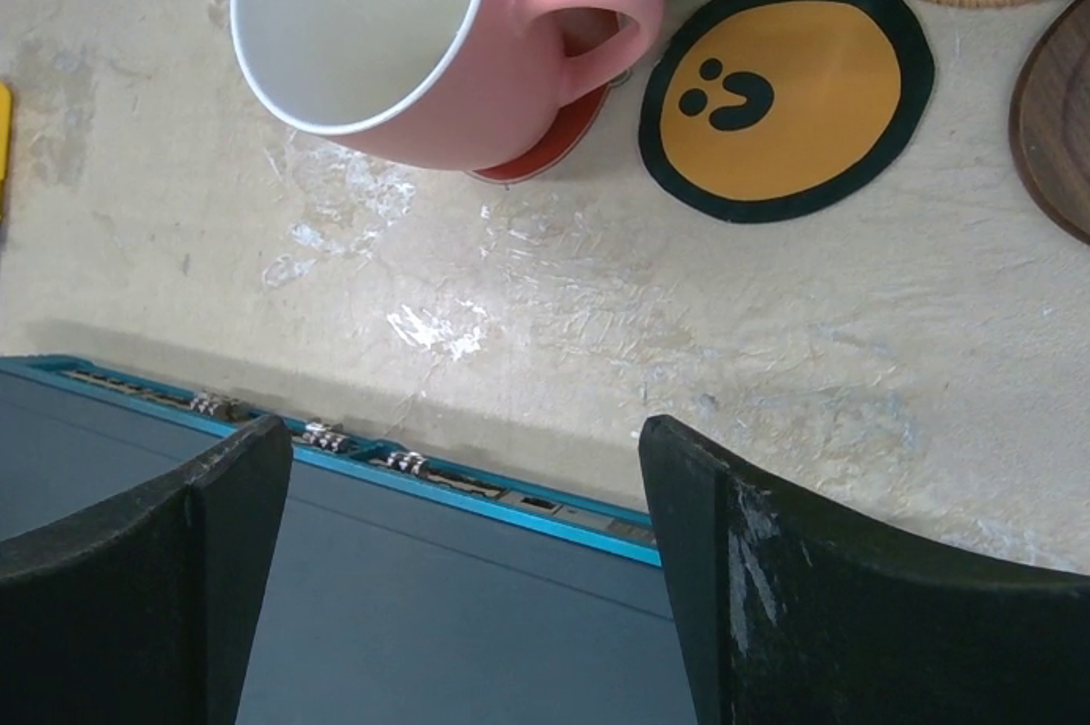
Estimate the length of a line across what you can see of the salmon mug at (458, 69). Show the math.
Actual size: about 11.6 cm
Opposite edges: (242, 69), (623, 69)
Apparent size = 623 - 242 = 381 px
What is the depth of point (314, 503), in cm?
27.2
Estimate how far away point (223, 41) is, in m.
0.34
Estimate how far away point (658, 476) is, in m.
0.14
